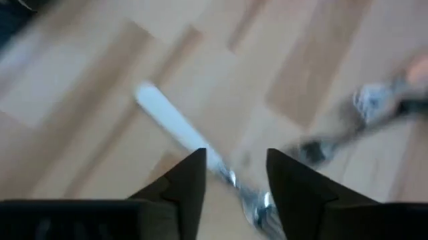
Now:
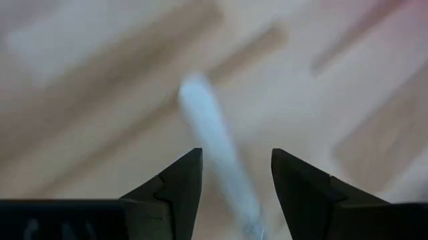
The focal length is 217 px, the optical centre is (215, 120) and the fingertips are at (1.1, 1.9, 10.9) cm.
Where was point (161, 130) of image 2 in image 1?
[135, 129]
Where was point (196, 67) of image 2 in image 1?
[143, 77]
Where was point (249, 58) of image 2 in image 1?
[178, 57]
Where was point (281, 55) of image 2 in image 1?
[202, 47]
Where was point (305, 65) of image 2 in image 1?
[222, 45]
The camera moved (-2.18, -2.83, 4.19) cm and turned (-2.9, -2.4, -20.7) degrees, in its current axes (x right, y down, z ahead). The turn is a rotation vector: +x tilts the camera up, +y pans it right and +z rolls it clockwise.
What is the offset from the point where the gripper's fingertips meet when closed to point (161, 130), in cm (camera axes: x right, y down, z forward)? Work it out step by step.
Match in image 1: (135, 129)
Lens distortion: small
With the camera's turn undone = (135, 129) rotated by (2.9, 2.4, 20.7) degrees = (149, 91)
Shift in y = 91 − 130 = -39 px
Pixels from centre = 91 − 120 = -29 px
Depth = (focal length × move down − pixels from centre × move ahead) ÷ shift = (217 × (-2.83) − (-29) × 4.19) ÷ (-39) = (-614.11 − (-121.51)) ÷ (-39) = -492.6 ÷ (-39) = 12.6 cm
Right of the camera = (x − centre x) × depth ÷ focal length = (161 − 215) × 12.6 ÷ 217 = -3.1 cm
Down from the camera = (y − centre y) × depth ÷ focal length = (130 − 120) × 12.6 ÷ 217 = 0.6 cm
Offset = (right, down, depth) − fingertips = (-3.1, 0.6, 12.6) − (1.1, 1.9, 10.9) = (-4.2, -1.3, 1.7) cm
Would closing now pinch that exact spot? no
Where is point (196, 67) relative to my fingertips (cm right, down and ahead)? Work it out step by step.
Match in image 1: (143, 77)
Lens distortion: small
With the camera's turn undone = (143, 77) rotated by (2.9, 2.4, 20.7) degrees = (174, 45)
Shift in x = 174 − 196 = -22 px
Pixels from centre = 174 − 215 = -41 px
Depth = (focal length × move right − pixels from centre × move ahead) ÷ shift = (217 × (-2.18) − (-41) × 4.19) ÷ (-22) = (-473.06 − (-171.79)) ÷ (-22) = -301.27 ÷ (-22) = 13.7 cm
Right of the camera = (x − centre x) × depth ÷ focal length = (196 − 215) × 13.7 ÷ 217 = -1.2 cm
Down from the camera = (y − centre y) × depth ÷ focal length = (67 − 120) × 13.7 ÷ 217 = -3.3 cm
Offset = (right, down, depth) − fingertips = (-1.2, -3.3, 13.7) − (1.1, 1.9, 10.9) = (-2.3, -5.2, 2.8) cm
Would closing now pinch that exact spot? no
